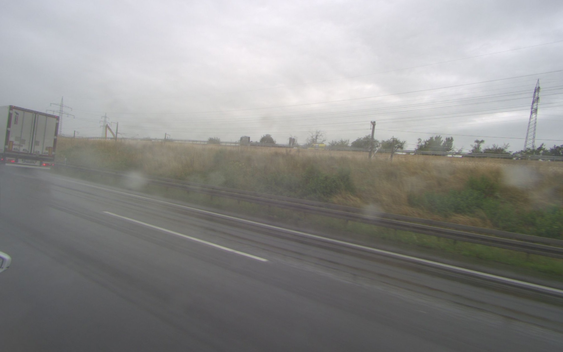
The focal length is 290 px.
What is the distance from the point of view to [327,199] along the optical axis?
15888 millimetres

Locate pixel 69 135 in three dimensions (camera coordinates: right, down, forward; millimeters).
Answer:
(-14493, -3184, 19628)

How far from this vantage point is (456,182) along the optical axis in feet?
49.6

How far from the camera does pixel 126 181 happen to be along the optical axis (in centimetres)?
2103

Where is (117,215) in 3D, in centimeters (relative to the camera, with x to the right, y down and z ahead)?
(-470, 87, 823)

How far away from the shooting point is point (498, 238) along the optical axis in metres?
11.6

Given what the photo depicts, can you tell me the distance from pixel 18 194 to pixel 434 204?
2374cm

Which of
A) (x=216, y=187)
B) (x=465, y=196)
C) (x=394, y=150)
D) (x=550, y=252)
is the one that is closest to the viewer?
(x=550, y=252)

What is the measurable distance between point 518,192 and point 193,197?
16.6m

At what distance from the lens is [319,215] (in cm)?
1342

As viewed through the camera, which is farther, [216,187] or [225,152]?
[225,152]

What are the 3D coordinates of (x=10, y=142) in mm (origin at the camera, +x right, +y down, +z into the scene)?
(-16235, -2385, 17281)

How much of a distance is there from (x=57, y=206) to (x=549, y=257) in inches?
1007

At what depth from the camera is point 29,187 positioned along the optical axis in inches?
707

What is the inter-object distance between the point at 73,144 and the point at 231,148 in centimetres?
1220

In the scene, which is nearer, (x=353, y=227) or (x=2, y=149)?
(x=353, y=227)

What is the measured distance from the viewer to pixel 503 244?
9300mm

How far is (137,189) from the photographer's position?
63.3ft

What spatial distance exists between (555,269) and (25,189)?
2576 cm

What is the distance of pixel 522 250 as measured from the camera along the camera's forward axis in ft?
29.6

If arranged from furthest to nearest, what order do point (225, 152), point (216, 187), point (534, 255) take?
point (225, 152), point (216, 187), point (534, 255)

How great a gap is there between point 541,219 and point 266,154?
17781mm

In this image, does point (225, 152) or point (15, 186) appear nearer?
point (15, 186)
